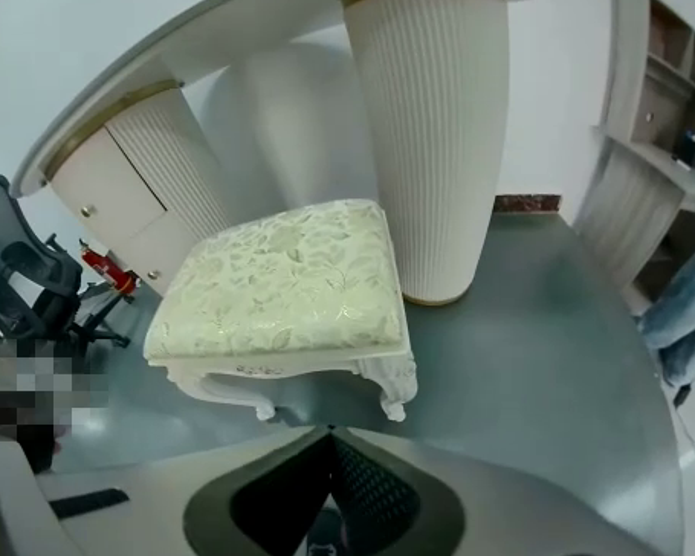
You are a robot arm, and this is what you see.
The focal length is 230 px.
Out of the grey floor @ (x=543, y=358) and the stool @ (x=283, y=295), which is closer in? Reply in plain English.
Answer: When the grey floor @ (x=543, y=358) and the stool @ (x=283, y=295) are compared by distance to the camera, the closer is the stool.
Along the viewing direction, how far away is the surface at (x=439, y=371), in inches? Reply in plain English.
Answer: The surface at (x=439, y=371) is at a depth of 21.3 inches.
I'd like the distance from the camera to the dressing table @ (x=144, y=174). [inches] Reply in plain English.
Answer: The dressing table @ (x=144, y=174) lies at roughly 14.1 inches from the camera.
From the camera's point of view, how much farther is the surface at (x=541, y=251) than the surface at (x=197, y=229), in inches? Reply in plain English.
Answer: The distance from the camera to the surface at (x=541, y=251) exceeds that to the surface at (x=197, y=229) by 10.6 inches.
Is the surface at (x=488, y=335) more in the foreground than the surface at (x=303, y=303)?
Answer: no
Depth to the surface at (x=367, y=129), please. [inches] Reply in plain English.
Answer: From the viewpoint of this photo, the surface at (x=367, y=129) is 29.2 inches away.
